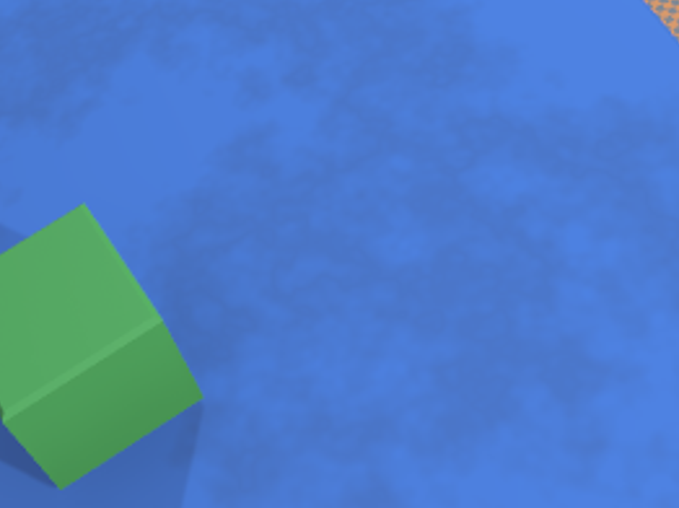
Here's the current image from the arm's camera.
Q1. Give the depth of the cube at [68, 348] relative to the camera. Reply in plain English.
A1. The cube at [68, 348] sits about 26.5 centimeters away.

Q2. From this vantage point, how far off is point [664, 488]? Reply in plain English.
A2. Point [664, 488] sits about 27.4 centimeters away.

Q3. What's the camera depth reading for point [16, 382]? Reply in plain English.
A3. I'd estimate 26.3 centimeters.

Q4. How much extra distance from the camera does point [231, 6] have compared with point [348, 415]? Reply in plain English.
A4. Close to 8.0 centimeters.

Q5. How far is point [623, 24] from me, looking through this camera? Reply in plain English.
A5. It's 34.5 centimeters away.

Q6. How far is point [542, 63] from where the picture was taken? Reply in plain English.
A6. The camera is 34.2 centimeters from point [542, 63].

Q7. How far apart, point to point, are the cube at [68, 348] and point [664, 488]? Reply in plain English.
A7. 13.2 centimeters

